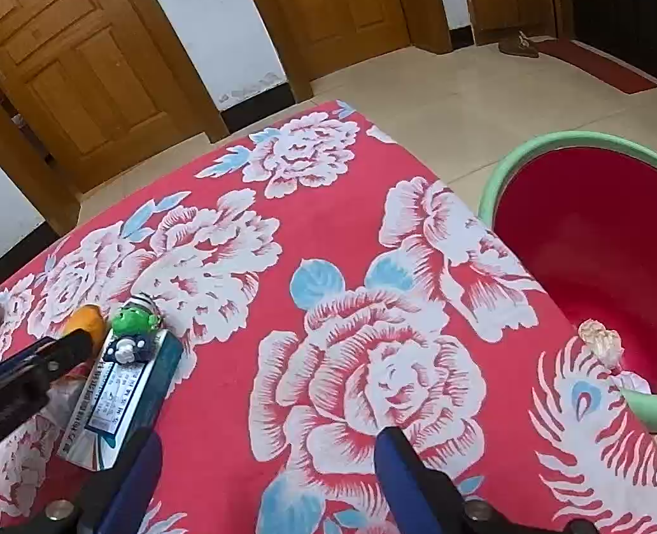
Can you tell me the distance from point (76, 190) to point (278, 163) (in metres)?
2.036

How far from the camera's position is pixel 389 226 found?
0.242 m

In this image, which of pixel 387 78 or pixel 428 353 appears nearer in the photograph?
pixel 428 353

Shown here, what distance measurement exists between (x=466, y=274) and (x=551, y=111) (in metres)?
1.538

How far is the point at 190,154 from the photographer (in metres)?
1.721

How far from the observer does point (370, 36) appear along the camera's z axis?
1934mm

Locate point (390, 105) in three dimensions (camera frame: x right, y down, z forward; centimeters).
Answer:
(27.9, -68.8, 155.5)

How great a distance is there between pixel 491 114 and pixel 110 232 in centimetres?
144.4

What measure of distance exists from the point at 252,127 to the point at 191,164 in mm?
1449

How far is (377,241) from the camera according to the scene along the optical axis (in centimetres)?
23.6

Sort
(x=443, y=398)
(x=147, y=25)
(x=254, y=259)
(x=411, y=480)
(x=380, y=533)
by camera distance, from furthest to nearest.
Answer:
(x=147, y=25) > (x=254, y=259) > (x=443, y=398) > (x=380, y=533) > (x=411, y=480)

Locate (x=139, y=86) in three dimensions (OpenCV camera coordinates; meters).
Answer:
(-0.859, -0.915, 1.597)

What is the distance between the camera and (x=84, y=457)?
15.5 centimetres

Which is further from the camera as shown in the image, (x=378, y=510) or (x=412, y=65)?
(x=412, y=65)

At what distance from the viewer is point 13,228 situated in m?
1.469

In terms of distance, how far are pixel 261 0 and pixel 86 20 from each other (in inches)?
31.49

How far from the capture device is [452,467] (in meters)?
0.138

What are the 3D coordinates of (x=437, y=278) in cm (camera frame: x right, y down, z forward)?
(5.9, 0.5, 20.7)

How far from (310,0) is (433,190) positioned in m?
1.949

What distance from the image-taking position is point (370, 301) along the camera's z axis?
0.673ft

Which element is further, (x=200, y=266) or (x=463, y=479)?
(x=200, y=266)

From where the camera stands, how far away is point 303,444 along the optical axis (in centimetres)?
16.0

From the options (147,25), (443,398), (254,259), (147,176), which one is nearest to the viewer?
(443,398)
